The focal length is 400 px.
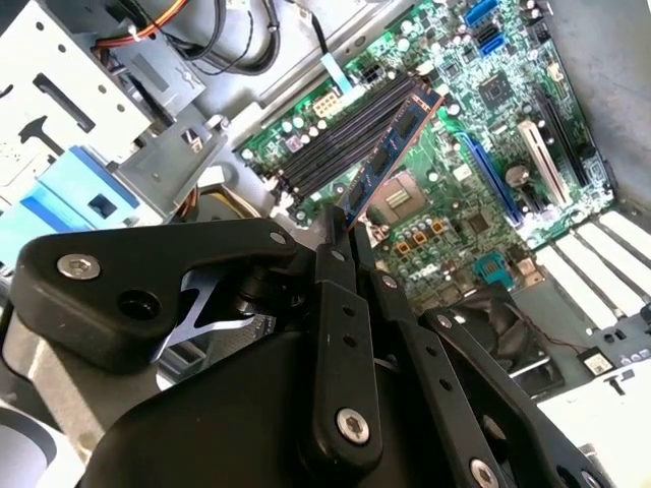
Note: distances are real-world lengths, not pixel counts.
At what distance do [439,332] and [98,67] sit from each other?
17.6 cm

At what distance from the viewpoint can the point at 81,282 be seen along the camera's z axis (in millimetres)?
72

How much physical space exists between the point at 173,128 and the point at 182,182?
0.175 ft

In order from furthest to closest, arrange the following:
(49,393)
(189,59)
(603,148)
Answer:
(603,148) → (189,59) → (49,393)

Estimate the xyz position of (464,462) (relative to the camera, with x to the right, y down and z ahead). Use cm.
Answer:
(2.3, 3.6, 6.5)

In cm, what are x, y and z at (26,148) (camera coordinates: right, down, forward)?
(-14.3, -4.5, 19.1)

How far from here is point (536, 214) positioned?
0.37 metres

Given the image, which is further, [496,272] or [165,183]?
[496,272]

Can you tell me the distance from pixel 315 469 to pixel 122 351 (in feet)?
0.12

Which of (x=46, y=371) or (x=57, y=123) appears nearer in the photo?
(x=46, y=371)

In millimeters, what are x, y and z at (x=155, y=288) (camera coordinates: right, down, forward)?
(-33, 9, 78)

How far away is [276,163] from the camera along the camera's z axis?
344 mm

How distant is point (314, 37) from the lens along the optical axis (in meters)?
0.31

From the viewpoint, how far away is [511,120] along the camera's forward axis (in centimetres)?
32.6

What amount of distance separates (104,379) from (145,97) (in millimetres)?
257

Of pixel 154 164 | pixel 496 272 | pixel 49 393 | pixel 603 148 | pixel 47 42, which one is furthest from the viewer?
pixel 496 272

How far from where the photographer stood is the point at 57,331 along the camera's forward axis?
0.07 metres

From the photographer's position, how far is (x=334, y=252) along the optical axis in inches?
4.84

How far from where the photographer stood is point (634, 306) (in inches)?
11.47

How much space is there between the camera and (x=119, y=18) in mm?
258

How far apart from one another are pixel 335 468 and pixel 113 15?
0.999 ft

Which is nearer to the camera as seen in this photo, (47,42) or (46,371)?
(46,371)

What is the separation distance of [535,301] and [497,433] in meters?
0.30
